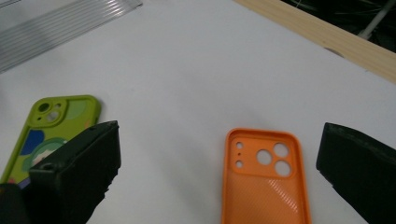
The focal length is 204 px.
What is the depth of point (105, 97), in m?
0.25
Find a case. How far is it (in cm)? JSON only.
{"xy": [265, 179], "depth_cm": 19.6}
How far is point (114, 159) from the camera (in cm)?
8.2
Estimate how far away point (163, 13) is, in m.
0.35
